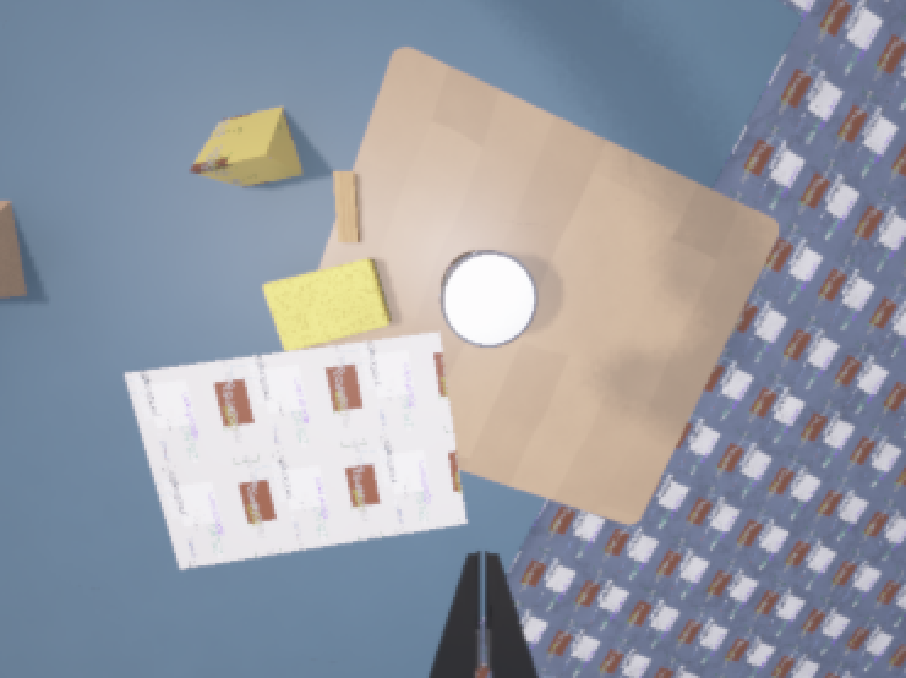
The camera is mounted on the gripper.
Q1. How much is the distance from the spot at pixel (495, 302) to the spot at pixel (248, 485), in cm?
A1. around 32.7 cm

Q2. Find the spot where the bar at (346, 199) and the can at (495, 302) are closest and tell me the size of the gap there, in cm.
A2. around 8.3 cm

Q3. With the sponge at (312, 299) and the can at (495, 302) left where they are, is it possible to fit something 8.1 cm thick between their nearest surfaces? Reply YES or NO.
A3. NO

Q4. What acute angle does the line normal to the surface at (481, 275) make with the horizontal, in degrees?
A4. around 90 deg

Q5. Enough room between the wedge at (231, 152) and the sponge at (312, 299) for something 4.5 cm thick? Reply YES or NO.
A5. YES

